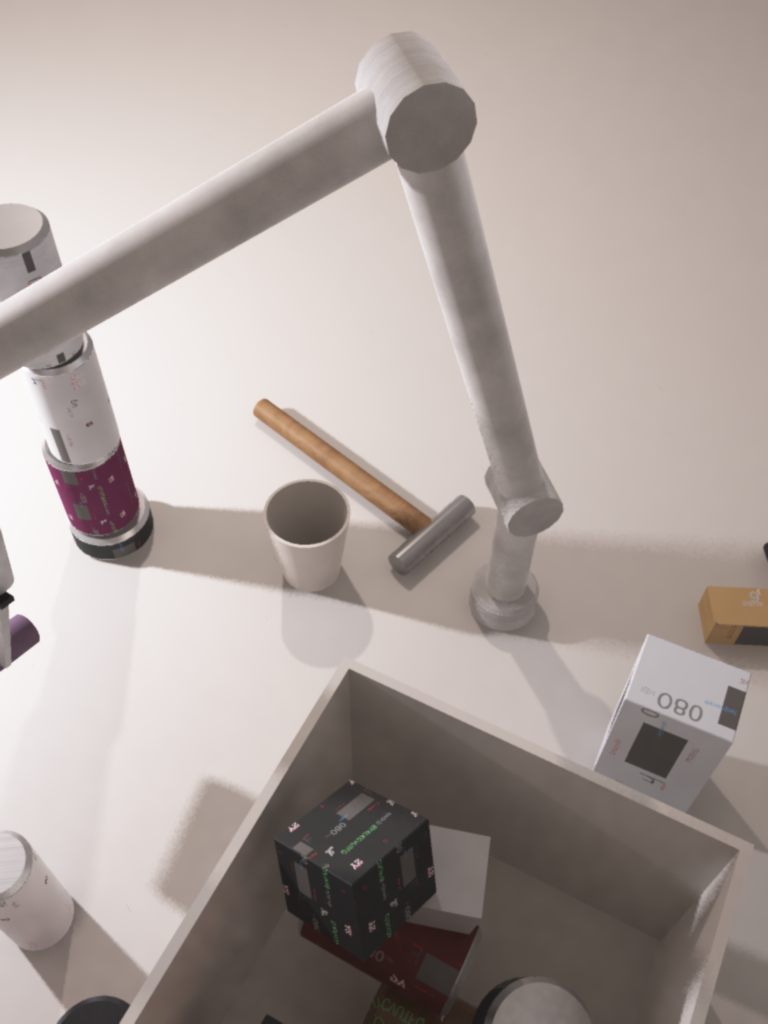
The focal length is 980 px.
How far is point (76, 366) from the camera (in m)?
0.832
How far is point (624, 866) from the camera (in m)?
0.729
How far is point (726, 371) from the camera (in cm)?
121.6
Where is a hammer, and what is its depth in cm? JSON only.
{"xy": [373, 491], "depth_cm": 106.2}
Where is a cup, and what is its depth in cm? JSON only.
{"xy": [308, 524], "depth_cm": 101.8}
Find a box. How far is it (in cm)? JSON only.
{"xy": [672, 723], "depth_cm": 75.0}
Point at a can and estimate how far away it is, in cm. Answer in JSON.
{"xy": [30, 896], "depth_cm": 71.6}
